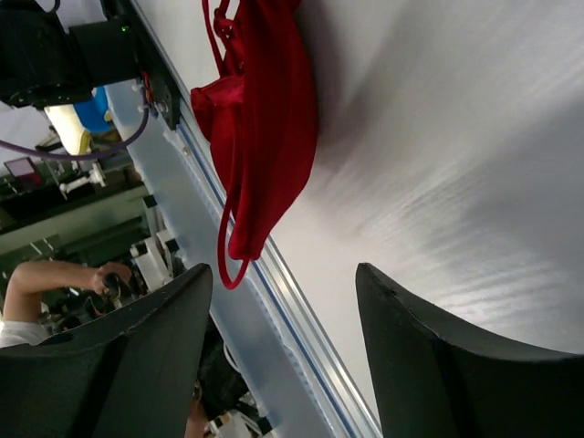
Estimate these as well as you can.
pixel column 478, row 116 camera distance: 11.0 cm
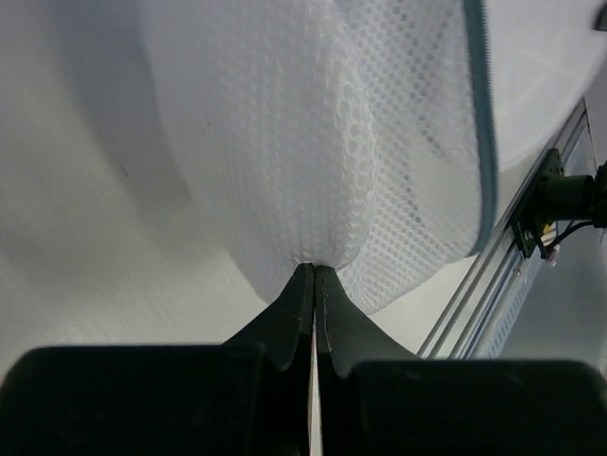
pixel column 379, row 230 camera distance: 16.2 cm
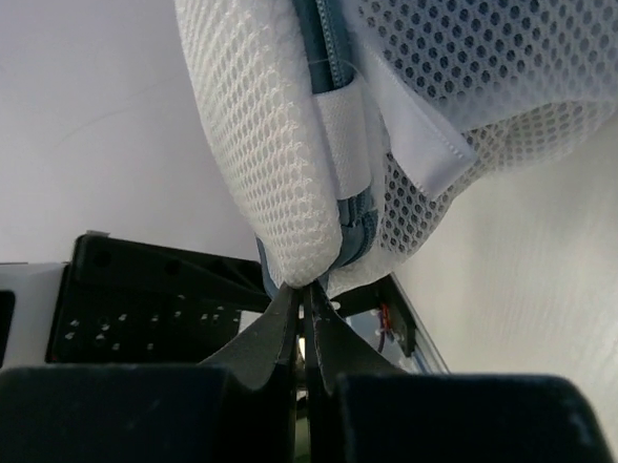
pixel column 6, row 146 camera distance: 61.0 cm
